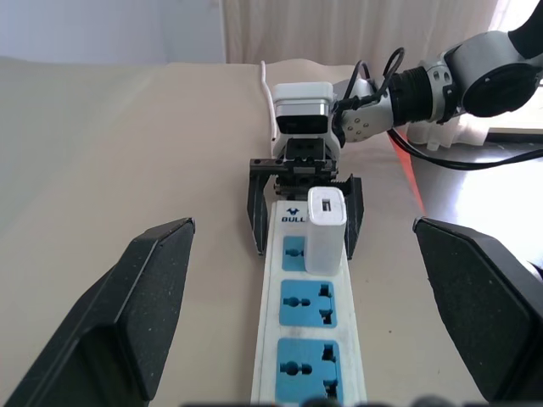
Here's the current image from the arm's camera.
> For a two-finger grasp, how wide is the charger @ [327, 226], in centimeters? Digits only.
2.2
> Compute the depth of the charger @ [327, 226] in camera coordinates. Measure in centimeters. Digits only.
20.2
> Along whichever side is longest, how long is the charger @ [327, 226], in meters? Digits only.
0.057
